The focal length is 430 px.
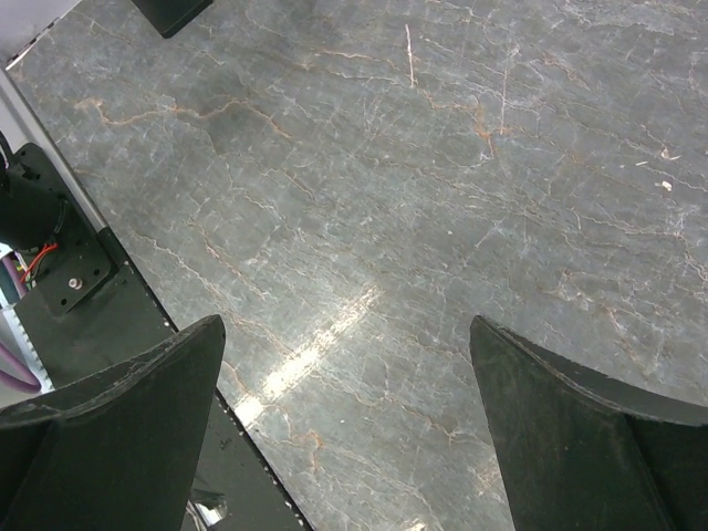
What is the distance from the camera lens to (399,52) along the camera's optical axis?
389 mm

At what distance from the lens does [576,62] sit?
13.70 inches

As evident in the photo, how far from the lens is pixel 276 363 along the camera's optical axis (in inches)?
13.32

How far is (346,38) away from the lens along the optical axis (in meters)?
0.407

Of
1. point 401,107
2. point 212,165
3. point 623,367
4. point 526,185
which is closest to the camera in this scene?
point 623,367

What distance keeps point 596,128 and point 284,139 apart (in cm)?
25.7

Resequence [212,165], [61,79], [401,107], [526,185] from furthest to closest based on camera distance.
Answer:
[61,79] > [212,165] > [401,107] > [526,185]

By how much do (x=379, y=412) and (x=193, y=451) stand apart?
0.208 metres

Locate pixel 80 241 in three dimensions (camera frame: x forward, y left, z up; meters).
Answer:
(0.401, 0.254, 0.023)

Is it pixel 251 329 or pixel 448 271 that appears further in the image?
pixel 251 329

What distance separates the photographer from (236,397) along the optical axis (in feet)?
1.110

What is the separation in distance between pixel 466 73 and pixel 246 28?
0.232 meters

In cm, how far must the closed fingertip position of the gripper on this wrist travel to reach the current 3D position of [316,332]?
19.3

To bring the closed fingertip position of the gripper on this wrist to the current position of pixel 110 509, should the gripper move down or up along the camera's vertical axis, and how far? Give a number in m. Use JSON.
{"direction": "down", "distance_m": 0.025}

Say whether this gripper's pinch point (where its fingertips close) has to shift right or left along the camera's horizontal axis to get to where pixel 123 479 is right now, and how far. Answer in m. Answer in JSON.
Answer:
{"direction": "left", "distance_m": 0.043}

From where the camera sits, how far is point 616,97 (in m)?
0.332

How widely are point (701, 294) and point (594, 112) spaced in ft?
0.504

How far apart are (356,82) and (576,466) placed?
14.71 inches

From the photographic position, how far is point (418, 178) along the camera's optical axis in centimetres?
35.2

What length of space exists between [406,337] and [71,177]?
1.234 feet

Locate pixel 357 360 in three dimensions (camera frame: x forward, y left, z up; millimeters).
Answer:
(325, -4, -70)

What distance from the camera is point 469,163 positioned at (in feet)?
1.134

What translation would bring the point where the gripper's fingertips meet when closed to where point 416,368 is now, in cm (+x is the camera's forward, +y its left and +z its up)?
(16.4, -4.9, -5.4)

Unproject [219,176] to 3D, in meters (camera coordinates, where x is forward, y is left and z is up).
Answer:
(0.398, 0.122, 0.083)

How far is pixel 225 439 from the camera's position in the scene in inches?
13.01

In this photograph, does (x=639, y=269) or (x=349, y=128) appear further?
(x=349, y=128)
